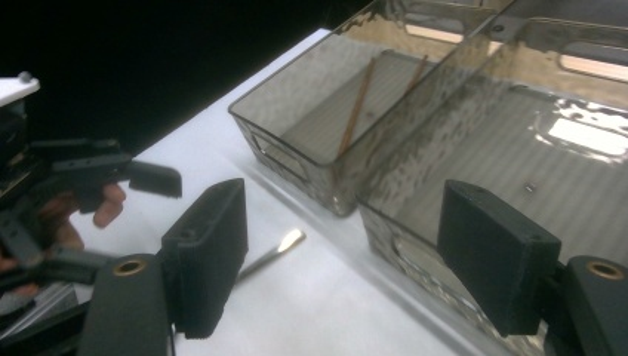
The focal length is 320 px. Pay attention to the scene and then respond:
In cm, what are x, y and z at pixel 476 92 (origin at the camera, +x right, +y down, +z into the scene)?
(15.2, -7.9, 29.8)

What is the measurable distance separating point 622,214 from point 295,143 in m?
0.30

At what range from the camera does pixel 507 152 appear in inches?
12.00

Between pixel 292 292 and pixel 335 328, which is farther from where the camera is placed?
pixel 292 292

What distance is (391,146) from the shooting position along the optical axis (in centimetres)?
30.1

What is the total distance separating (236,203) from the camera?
84 millimetres

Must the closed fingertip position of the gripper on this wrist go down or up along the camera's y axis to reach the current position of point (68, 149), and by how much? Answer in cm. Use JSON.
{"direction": "up", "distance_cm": 2.8}

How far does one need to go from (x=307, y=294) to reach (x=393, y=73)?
308mm

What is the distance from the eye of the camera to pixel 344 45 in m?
0.42

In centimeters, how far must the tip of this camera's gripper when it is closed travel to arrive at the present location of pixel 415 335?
17.0

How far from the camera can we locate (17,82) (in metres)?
0.19

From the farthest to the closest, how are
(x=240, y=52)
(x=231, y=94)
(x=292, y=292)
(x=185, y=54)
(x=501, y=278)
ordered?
1. (x=240, y=52)
2. (x=185, y=54)
3. (x=231, y=94)
4. (x=292, y=292)
5. (x=501, y=278)

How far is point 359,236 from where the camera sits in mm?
290

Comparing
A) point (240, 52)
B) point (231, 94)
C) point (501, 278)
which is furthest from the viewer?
point (240, 52)

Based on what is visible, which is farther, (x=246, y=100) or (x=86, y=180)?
(x=246, y=100)

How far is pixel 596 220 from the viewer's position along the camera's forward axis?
246 mm

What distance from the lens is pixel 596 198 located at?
257mm

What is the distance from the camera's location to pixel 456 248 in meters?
0.09

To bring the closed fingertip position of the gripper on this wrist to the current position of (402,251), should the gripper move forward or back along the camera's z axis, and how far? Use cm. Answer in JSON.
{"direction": "forward", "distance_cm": 11.9}

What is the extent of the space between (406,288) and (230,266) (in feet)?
0.67

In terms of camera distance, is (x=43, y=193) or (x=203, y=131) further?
(x=203, y=131)

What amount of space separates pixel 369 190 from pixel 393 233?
3.9 cm

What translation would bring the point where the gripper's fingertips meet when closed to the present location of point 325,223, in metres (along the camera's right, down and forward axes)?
(0.002, 0.037, 0.195)

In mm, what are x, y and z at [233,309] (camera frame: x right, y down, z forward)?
(-69, 113, 276)

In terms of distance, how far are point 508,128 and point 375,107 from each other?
145 millimetres

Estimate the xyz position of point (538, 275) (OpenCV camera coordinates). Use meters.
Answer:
(0.046, 0.020, 0.066)

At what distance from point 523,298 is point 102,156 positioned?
10.70 inches
